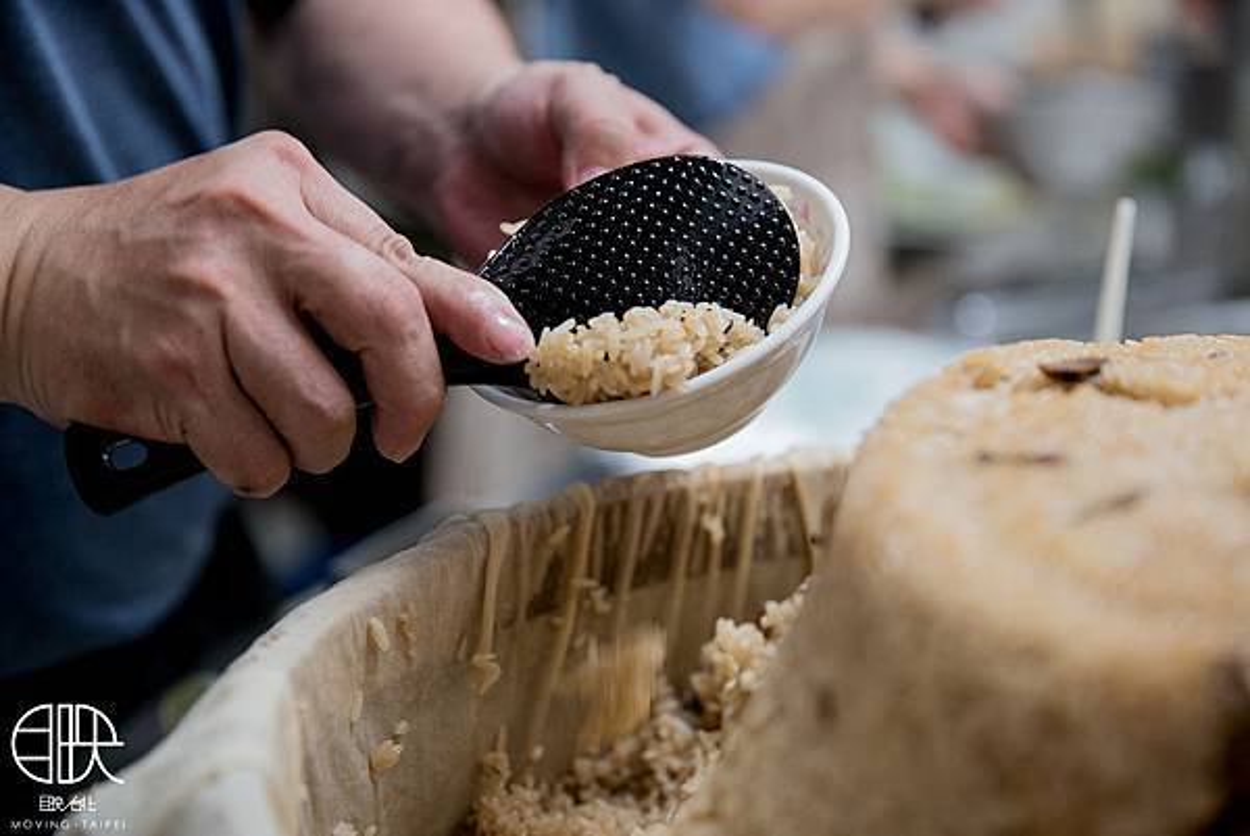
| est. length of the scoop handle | 122 millimetres. |
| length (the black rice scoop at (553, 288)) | 207 millimetres. |
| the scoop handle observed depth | 551 millimetres. |
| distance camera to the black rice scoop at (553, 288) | 564 millimetres. |
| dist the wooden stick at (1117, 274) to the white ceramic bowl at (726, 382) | 136 millimetres. |
